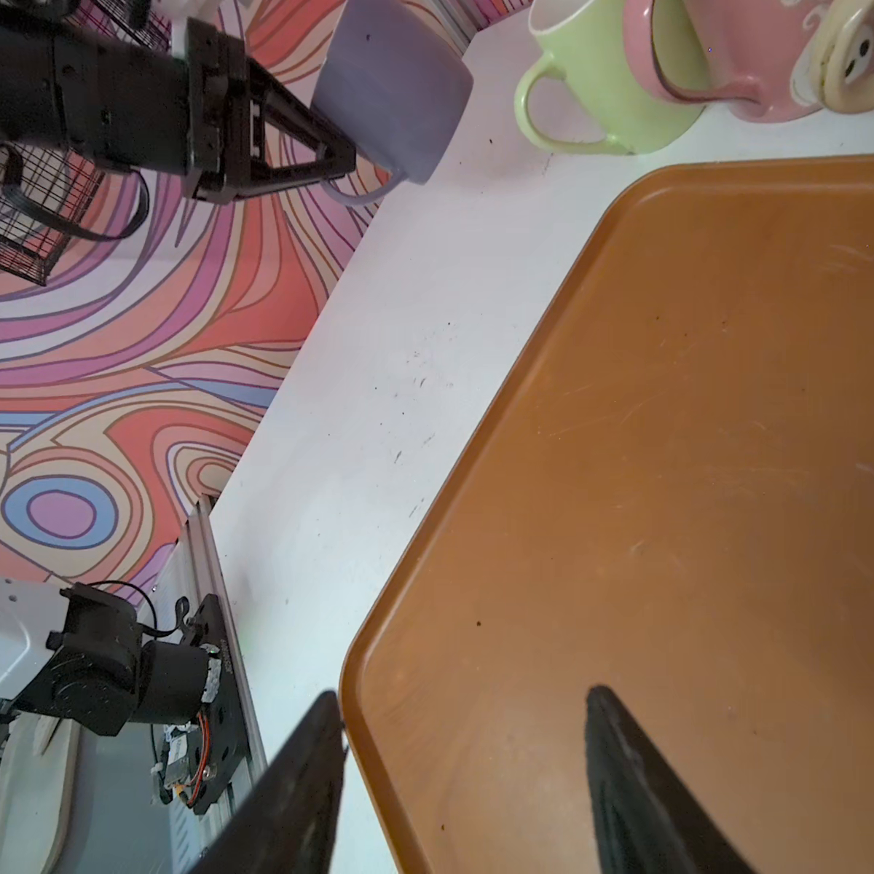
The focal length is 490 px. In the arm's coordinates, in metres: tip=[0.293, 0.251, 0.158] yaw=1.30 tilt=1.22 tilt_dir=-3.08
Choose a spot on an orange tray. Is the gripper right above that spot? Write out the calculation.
Orange tray: pixel (810, 502)
Going straight down, the gripper lands at: (703, 755)
Offset right in the image ≈ 0.064 m
Offset up in the image ≈ 0.074 m
Image right, in the arm's axes = (cos(yaw), sin(yaw)) = (cos(1.30), sin(1.30)) = (0.267, 0.964)
Image up, in the arm's axes = (-sin(yaw), cos(yaw)) = (-0.964, 0.267)
Move = offset right × image right + offset up × image up = 0.064 × (0.267, 0.964) + 0.074 × (-0.964, 0.267) = (-0.054, 0.081) m
Goal = tip + move = (0.293, 0.251) + (-0.054, 0.081) = (0.239, 0.332) m
Distance to move = √((-0.054)² + 0.081²) = 0.097 m
Lined up (within 0.02 m)? 0.097 ≥ 0.02, so no
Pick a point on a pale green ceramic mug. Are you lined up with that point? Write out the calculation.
Pale green ceramic mug: pixel (631, 125)
Going straight down, the gripper lands at: (703, 755)
Offset right in the image ≈ 0.062 m, after correcting for the viewing angle (in raw pixels, the point is left of the landing spot)
Offset up in the image ≈ 0.313 m
Image right, in the arm's axes = (cos(yaw), sin(yaw)) = (cos(1.30), sin(1.30)) = (0.267, 0.964)
Image up, in the arm's axes = (-sin(yaw), cos(yaw)) = (-0.964, 0.267)
Move = offset right × image right + offset up × image up = 0.062 × (0.267, 0.964) + 0.313 × (-0.964, 0.267) = (-0.285, 0.143) m
Goal = tip + move = (0.293, 0.251) + (-0.285, 0.143) = (0.008, 0.394) m
Distance to move = √((-0.285)² + 0.143²) = 0.319 m
Lined up (within 0.02 m)? 0.319 ≥ 0.02, so no
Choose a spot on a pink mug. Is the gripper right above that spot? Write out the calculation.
Pink mug: pixel (757, 34)
Going straight down, the gripper lands at: (703, 755)
Offset right in the image ≈ 0.123 m
Offset up in the image ≈ 0.258 m
Image right, in the arm's axes = (cos(yaw), sin(yaw)) = (cos(1.30), sin(1.30)) = (0.267, 0.964)
Image up, in the arm's axes = (-sin(yaw), cos(yaw)) = (-0.964, 0.267)
Move = offset right × image right + offset up × image up = 0.123 × (0.267, 0.964) + 0.258 × (-0.964, 0.267) = (-0.216, 0.187) m
Goal = tip + move = (0.293, 0.251) + (-0.216, 0.187) = (0.077, 0.438) m
Distance to move = √((-0.216)² + 0.187²) = 0.286 m
Lined up (within 0.02 m)? 0.286 ≥ 0.02, so no
